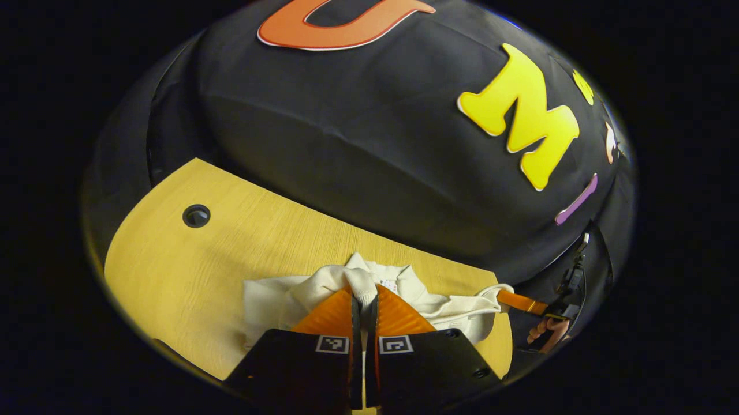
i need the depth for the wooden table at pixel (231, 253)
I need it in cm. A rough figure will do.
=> 22 cm from the camera.
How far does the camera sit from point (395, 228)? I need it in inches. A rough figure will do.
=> It's 17 in away.
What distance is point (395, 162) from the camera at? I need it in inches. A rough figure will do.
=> 12 in, roughly.
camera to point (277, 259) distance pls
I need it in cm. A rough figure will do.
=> It's about 27 cm away.
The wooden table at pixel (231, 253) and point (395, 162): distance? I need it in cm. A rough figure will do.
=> It comes to 32 cm.
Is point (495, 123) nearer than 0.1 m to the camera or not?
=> No
